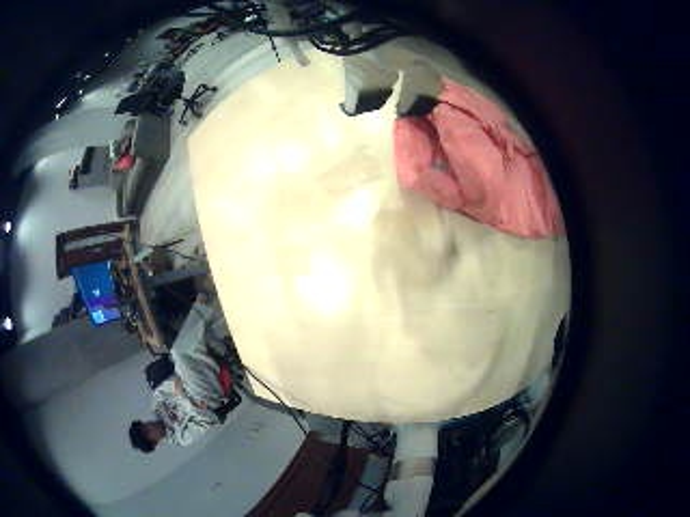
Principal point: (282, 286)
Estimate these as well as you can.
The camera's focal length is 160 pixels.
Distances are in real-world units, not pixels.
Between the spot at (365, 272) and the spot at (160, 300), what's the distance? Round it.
213 cm
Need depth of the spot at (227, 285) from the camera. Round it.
34 cm
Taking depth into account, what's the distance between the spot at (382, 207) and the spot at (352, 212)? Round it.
4 cm
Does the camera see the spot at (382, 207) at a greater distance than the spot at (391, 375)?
nope
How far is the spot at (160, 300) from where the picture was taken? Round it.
164 cm
